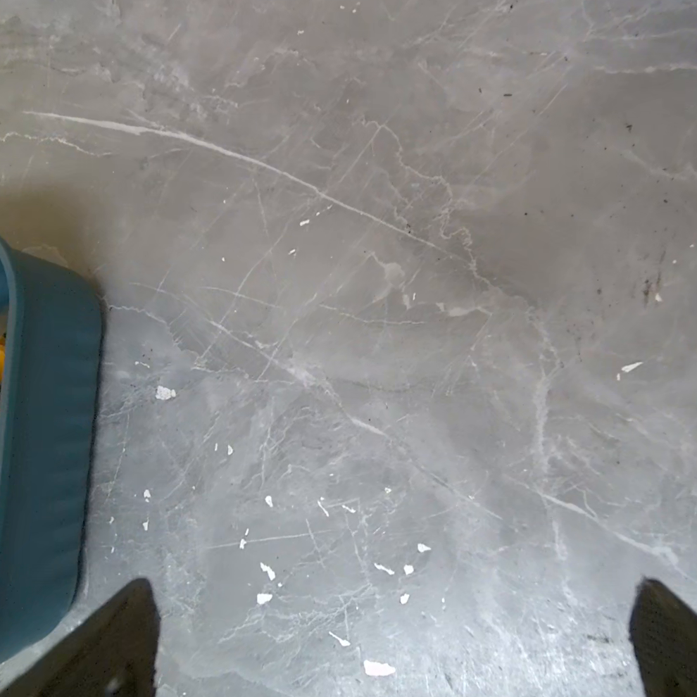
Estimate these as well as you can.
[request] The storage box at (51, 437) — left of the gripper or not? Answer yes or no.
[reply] yes
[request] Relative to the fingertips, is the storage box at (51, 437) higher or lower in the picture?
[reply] higher
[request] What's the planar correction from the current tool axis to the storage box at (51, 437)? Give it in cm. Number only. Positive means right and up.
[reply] (-19.5, -8.4)
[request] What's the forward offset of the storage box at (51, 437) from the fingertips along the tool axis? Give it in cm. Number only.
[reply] 15.8
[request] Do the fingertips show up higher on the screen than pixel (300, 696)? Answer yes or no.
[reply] yes
